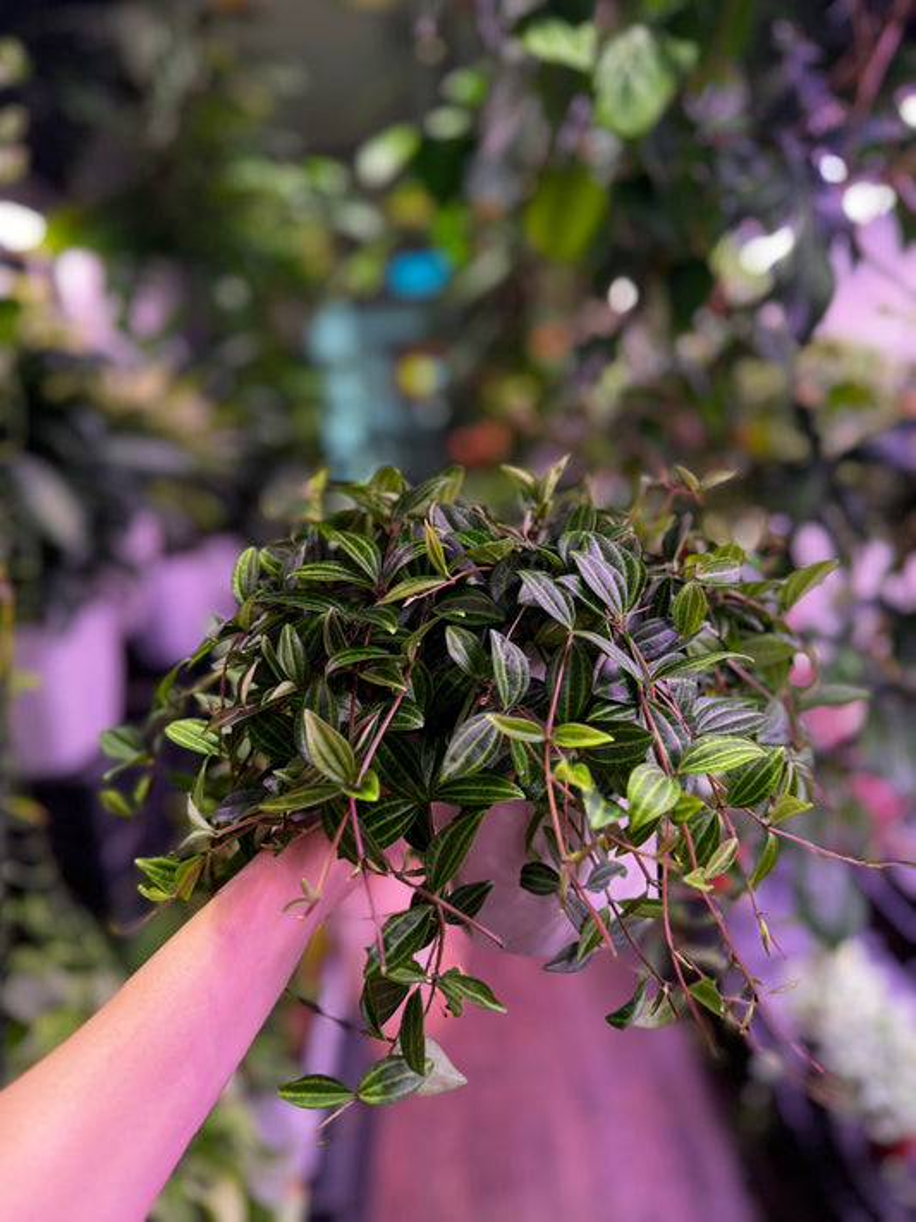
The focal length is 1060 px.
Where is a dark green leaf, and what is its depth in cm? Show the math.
Position in the image: (638, 79)
Edges: (610, 129), (664, 35)
Size in pixels = sqrt((664 - 610)**2 + (129 - 35)**2) = 108 px
Physical size ~ 8.9 cm
Distance = focal length * physical size / size in pixels = 1060 * 8.9 / 108 = 87.4 cm
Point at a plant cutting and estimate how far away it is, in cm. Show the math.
Position in the image: (499, 736)
Edges: (107, 736), (808, 751)
Size in pixels = sqrt((808 - 107)**2 + (751 - 736)**2) = 701 px
Physical size ~ 33.1 cm
Distance = focal length * physical size / size in pixels = 1060 * 33.1 / 701 = 50.1 cm
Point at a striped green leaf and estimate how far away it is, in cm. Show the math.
Position in the image: (696, 662)
Edges: (652, 672), (746, 653)
Size in pixels = sqrt((746 - 652)**2 + (672 - 653)**2) = 96 px
Physical size ~ 4.5 cm
Distance = focal length * physical size / size in pixels = 1060 * 4.5 / 96 = 49.7 cm
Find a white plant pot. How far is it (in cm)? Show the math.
Position in the image: (509, 898)
Edges: (435, 803), (574, 932)
Size in pixels = sqrt((574 - 435)**2 + (932 - 803)**2) = 190 px
Physical size ~ 9.8 cm
Distance = focal length * physical size / size in pixels = 1060 * 9.8 / 190 = 54.7 cm
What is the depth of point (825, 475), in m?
1.09
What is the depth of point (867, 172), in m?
0.97
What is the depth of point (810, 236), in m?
0.88
